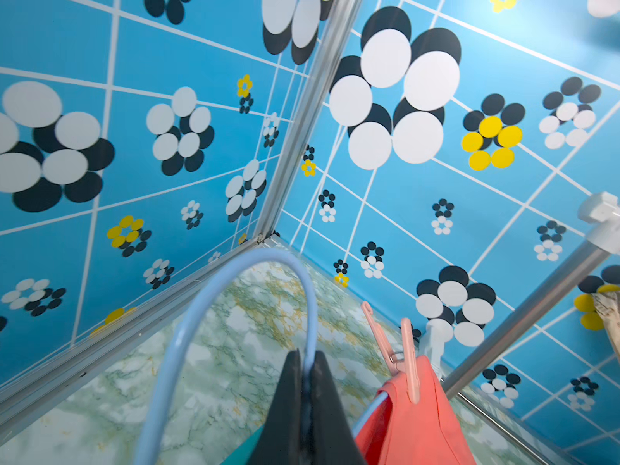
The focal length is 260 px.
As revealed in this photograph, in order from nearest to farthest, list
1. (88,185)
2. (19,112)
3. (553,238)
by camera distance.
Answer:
(19,112), (88,185), (553,238)

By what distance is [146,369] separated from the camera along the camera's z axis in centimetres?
35.0

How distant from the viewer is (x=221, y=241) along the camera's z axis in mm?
576

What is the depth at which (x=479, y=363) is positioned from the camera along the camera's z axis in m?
0.382

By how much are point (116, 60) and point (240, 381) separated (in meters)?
0.400

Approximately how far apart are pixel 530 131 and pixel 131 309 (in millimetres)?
725

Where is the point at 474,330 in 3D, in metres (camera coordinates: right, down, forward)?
(0.353, 0.197, 0.586)

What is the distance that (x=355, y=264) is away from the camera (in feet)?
2.128

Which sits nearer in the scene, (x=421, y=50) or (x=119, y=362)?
(x=119, y=362)

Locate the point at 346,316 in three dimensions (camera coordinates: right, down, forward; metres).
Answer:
(0.080, 0.170, 0.582)

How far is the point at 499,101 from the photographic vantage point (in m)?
0.440

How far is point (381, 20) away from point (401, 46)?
0.194 ft

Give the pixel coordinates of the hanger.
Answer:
(314, 318)

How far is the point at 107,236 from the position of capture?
0.325 meters

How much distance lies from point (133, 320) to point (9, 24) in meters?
0.375

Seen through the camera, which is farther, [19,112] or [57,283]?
[57,283]

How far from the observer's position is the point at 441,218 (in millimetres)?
537

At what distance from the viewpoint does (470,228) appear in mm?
523
